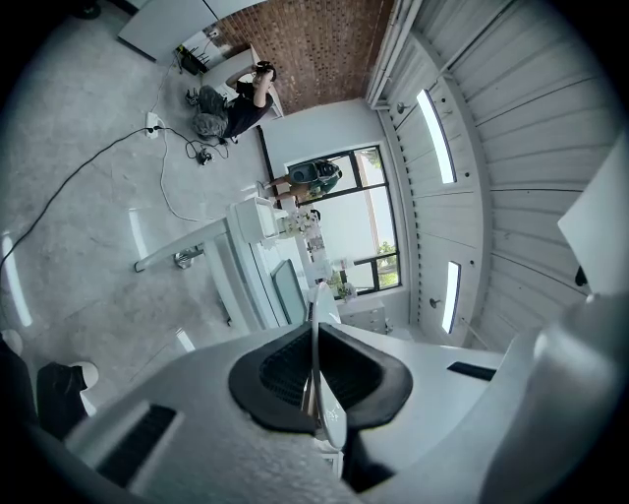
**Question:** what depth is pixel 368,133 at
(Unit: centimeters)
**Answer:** 269.0 centimeters from the camera.

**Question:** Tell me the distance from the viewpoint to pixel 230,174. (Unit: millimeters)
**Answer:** I'd estimate 1647 millimeters.

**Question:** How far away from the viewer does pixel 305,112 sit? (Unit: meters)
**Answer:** Looks like 2.661 meters.

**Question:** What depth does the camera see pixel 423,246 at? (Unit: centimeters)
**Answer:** The depth is 283.8 centimeters.

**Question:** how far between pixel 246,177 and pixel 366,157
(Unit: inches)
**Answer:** About 106.7 inches, straight-line.

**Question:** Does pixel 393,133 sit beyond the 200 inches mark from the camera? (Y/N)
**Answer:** N

